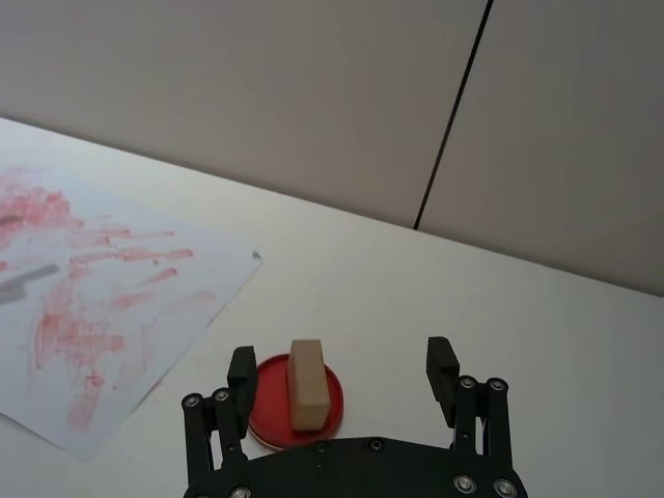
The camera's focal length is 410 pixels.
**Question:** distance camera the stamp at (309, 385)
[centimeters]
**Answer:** 23.9 centimeters

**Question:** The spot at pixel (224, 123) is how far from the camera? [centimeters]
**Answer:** 46.0 centimeters

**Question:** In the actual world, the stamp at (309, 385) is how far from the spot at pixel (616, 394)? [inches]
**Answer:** 10.5 inches

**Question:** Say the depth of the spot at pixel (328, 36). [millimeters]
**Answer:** 393 millimeters

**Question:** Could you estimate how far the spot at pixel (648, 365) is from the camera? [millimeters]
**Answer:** 364 millimeters

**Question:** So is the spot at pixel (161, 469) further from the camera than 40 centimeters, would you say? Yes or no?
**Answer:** No

